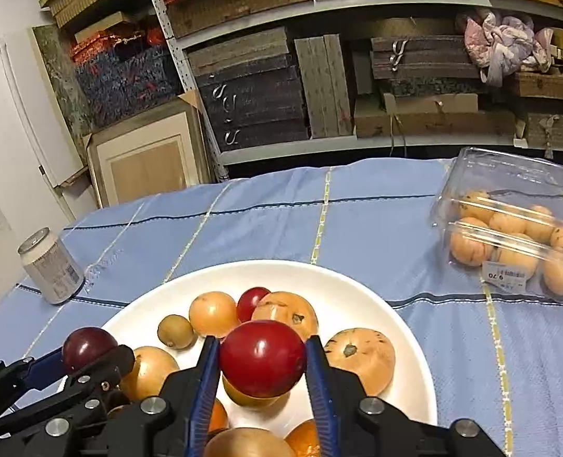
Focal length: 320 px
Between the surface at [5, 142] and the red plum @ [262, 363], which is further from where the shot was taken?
the surface at [5, 142]
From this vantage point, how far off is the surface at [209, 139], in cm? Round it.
125 cm
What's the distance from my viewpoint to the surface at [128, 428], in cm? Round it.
6 cm
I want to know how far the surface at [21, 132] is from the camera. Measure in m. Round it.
1.02 m
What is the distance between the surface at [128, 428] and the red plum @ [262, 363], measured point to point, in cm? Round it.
5 cm
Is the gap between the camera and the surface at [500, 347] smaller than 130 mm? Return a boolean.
false
